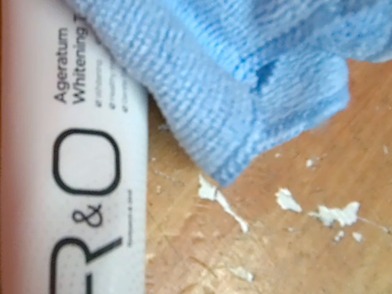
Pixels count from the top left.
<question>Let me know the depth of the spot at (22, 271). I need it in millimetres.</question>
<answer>76 millimetres</answer>
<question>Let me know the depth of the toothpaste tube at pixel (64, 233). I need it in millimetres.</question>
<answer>78 millimetres</answer>
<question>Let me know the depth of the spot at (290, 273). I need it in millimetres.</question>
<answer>138 millimetres</answer>
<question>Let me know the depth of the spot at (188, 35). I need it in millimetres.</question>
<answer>99 millimetres</answer>
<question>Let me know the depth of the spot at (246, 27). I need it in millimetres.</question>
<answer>104 millimetres</answer>
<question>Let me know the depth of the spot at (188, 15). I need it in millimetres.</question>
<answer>101 millimetres</answer>
